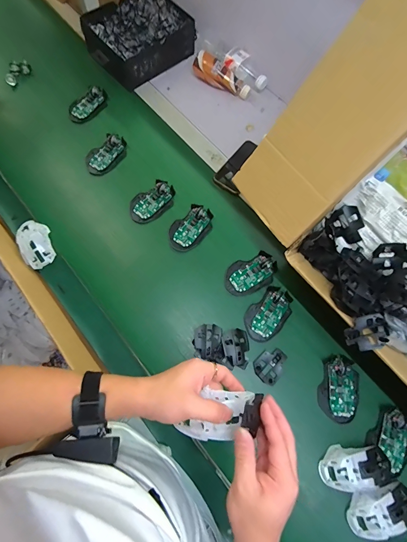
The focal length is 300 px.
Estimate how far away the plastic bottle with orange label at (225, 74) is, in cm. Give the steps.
Edge pixels: (192, 65), (250, 89)
Real size ≈ 16.7 cm
Size in pixels = √((250 − 192)² + (89 − 65)²) = 63 px
Depth = focal length × real size ÷ size in pixels = 300 × 16.7 ÷ 63 = 79.5 cm
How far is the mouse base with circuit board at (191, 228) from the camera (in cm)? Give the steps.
Edge pixels: (172, 247), (210, 210)
Real size ≈ 11.7 cm
Size in pixels = √((210 − 172)² + (247 − 210)²) = 53 px
Depth = focal length × real size ÷ size in pixels = 300 × 11.7 ÷ 53 = 66.2 cm
